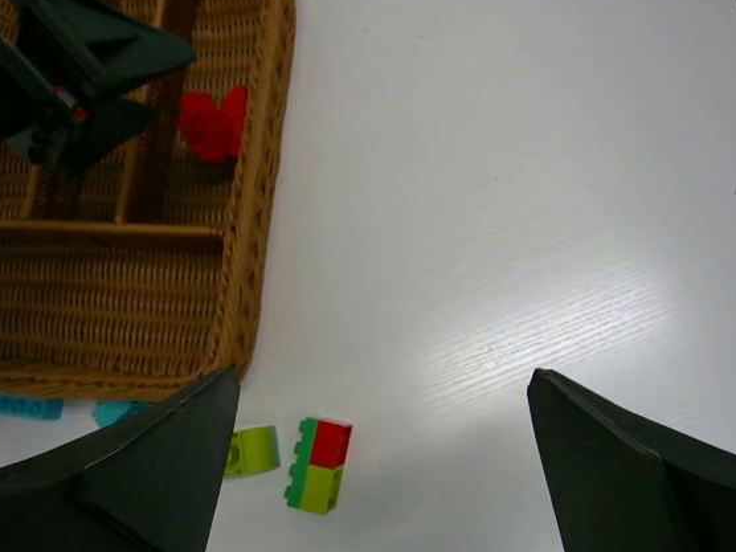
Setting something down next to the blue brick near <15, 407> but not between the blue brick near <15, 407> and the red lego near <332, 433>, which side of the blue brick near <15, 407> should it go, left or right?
left

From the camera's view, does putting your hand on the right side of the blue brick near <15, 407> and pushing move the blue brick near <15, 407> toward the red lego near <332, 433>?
no

